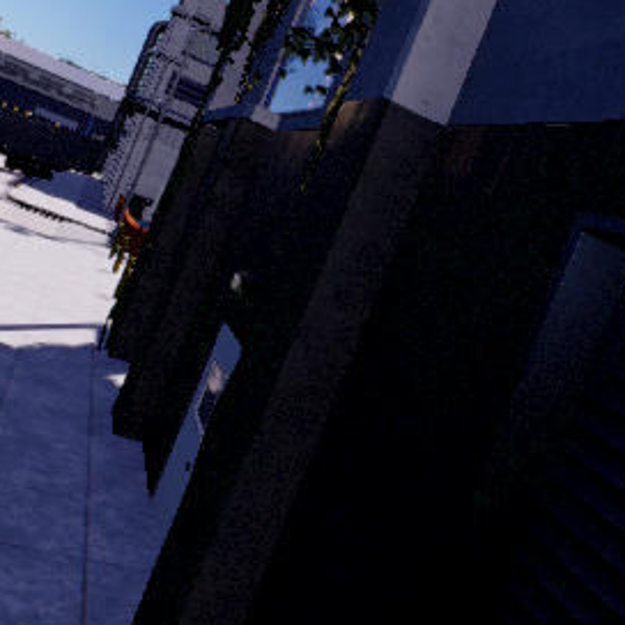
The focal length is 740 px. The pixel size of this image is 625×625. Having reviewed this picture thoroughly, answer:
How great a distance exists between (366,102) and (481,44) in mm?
902

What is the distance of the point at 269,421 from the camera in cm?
520

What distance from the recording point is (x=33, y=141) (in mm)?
45399

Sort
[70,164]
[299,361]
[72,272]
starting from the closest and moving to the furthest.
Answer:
[299,361], [72,272], [70,164]

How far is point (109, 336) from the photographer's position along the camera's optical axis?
1517cm

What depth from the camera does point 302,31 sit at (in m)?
5.64

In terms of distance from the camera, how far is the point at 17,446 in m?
9.57

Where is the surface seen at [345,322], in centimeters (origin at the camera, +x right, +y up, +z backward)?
(25, -5, -518)

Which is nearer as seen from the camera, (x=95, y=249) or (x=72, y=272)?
(x=72, y=272)

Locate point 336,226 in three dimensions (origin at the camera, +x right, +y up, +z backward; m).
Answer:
(0.18, 0.62, -5.02)

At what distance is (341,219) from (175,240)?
10.1 m

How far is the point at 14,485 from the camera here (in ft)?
28.3

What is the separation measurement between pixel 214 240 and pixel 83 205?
34.2 metres

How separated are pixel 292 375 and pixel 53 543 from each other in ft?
13.3

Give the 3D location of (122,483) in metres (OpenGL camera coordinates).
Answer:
(-2.35, -2.10, -9.69)

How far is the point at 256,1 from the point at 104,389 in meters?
7.67

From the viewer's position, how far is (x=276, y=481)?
532 cm

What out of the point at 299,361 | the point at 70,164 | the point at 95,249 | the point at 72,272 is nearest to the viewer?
the point at 299,361

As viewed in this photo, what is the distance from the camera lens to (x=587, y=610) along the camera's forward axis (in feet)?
9.79

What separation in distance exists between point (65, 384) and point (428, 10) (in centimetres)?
948

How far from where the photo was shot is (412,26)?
486 centimetres
